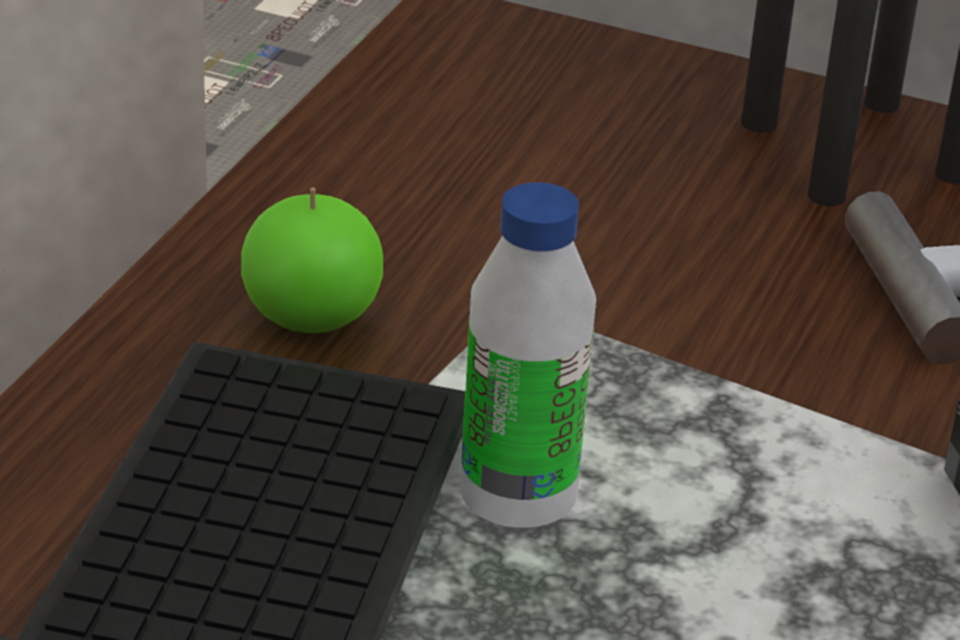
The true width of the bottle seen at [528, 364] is 4.9 cm.
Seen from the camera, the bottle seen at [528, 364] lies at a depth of 90.2 cm.
